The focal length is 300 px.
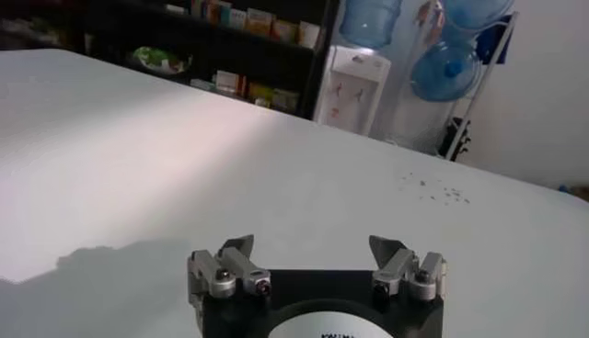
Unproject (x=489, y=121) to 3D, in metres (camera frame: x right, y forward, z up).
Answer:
(1.121, 1.754, 0.285)

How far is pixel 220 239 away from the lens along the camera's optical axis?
0.944ft

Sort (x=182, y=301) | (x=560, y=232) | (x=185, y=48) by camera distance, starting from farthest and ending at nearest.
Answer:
1. (x=185, y=48)
2. (x=560, y=232)
3. (x=182, y=301)

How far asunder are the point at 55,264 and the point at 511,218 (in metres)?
0.554

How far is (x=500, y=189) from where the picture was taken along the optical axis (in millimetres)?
538

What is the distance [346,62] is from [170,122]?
111.9 centimetres

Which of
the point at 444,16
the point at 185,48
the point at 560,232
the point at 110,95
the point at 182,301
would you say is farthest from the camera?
the point at 185,48

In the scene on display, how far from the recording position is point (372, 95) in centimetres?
149.1

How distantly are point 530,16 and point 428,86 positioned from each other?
686 millimetres

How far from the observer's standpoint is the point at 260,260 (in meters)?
0.275

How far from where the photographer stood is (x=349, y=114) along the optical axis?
5.140ft

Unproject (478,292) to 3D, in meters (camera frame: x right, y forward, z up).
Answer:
(0.179, 0.297, -0.122)

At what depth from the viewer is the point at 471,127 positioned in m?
1.787

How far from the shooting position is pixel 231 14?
1.724 metres

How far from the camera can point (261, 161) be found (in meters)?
0.443

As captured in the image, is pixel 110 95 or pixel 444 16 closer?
pixel 110 95

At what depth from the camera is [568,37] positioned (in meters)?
1.499

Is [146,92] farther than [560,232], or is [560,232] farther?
[146,92]

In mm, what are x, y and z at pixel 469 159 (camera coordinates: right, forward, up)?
(1074, 1874, 69)

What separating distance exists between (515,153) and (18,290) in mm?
2196

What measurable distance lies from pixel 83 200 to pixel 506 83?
198.7 cm

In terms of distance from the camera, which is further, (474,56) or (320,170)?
(474,56)

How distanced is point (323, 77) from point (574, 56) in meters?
1.290
